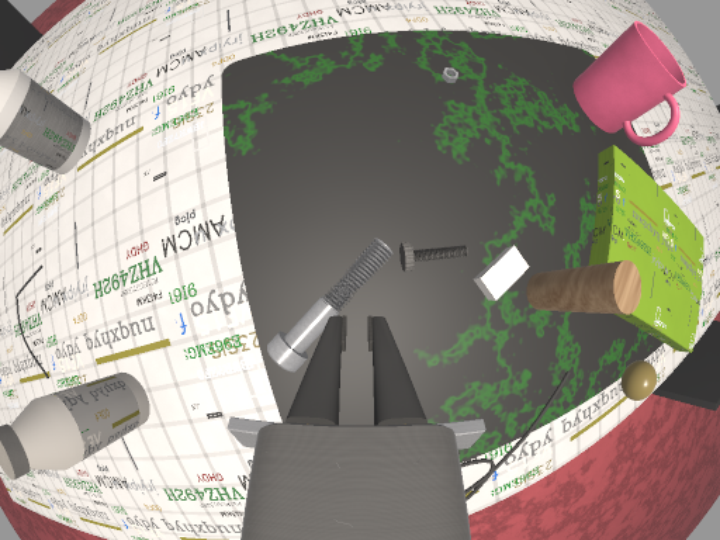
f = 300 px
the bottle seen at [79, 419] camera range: 107 millimeters
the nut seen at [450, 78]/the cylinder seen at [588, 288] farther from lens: The nut
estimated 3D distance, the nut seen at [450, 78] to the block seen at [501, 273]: 169 millimeters
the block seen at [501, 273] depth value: 190 millimeters
